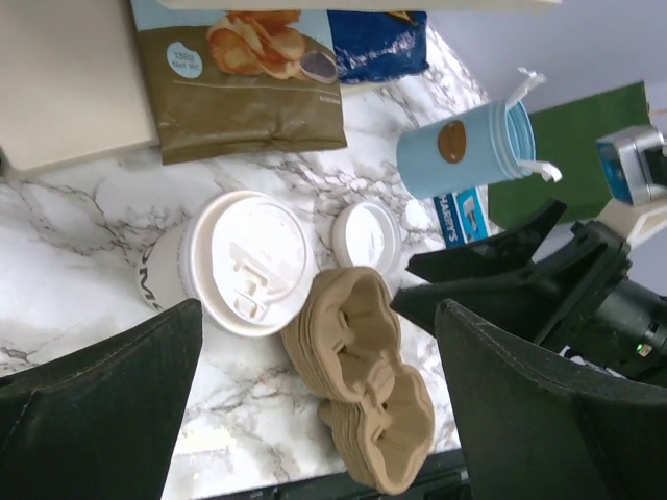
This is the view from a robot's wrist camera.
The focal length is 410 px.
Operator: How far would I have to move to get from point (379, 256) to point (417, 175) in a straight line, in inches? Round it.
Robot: 6 in
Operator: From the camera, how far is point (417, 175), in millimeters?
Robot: 573 mm
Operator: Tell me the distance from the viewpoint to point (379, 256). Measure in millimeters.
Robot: 485 mm
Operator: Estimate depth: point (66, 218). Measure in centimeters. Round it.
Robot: 27 cm
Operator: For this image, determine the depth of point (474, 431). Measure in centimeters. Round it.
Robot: 11 cm
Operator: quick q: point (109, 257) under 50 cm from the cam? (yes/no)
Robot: yes
